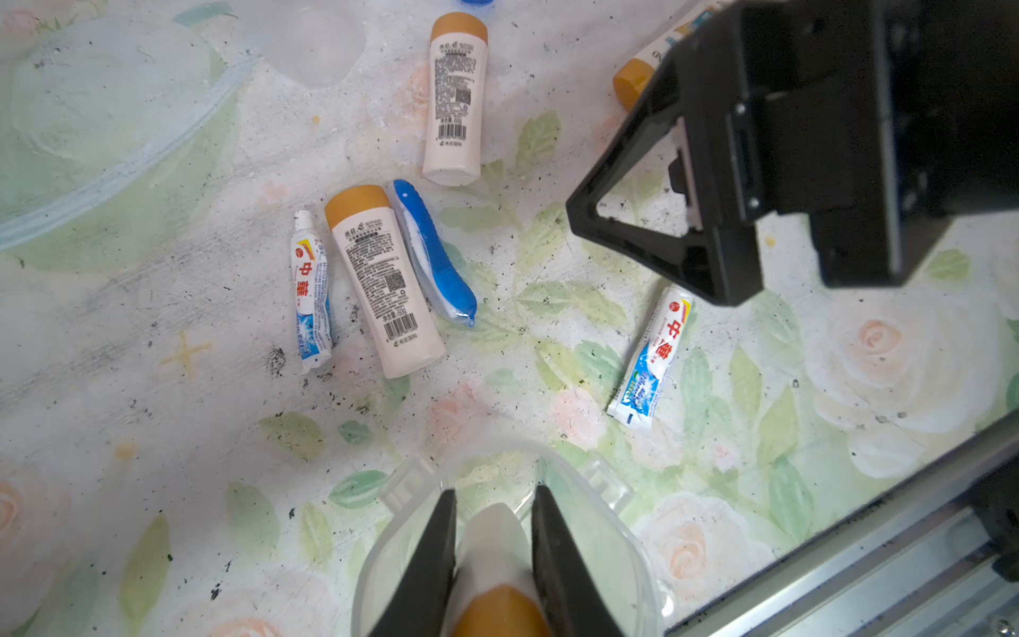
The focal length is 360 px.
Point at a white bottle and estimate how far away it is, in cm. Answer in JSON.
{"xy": [359, 213], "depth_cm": 23.2}
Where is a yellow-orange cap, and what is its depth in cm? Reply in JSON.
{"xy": [454, 23], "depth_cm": 25.9}
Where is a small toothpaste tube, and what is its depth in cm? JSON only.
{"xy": [309, 261], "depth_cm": 23.7}
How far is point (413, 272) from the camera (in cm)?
24.5
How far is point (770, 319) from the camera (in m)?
0.25
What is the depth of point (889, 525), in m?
0.23
